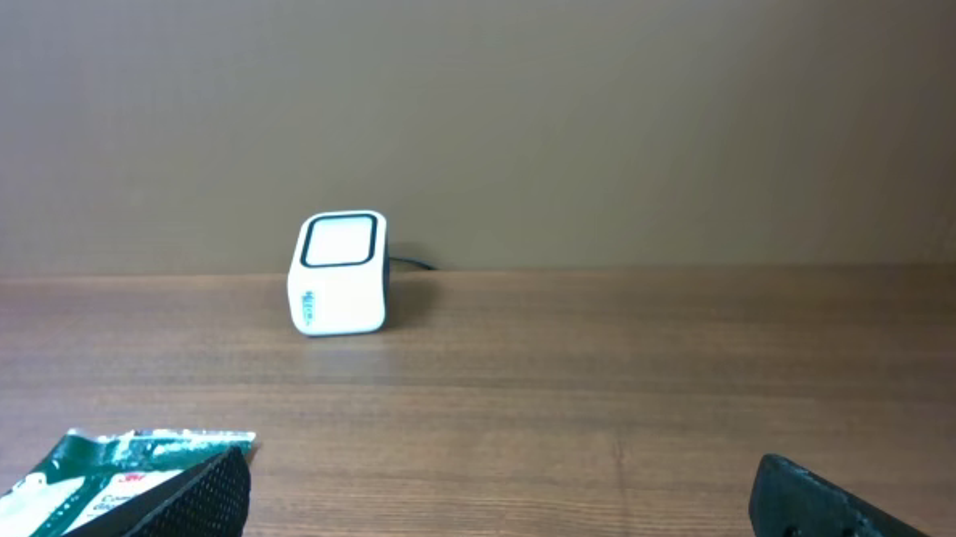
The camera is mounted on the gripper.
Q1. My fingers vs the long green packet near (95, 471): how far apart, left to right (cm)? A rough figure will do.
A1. left: 27

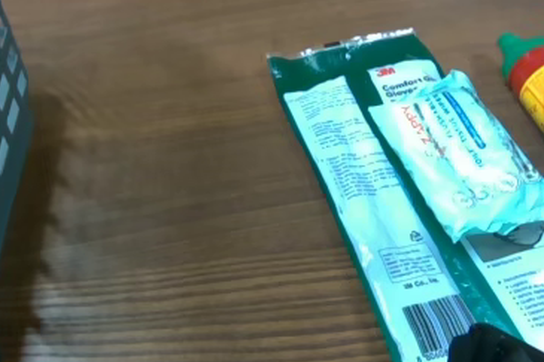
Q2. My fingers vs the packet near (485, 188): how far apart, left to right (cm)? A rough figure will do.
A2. right: 16

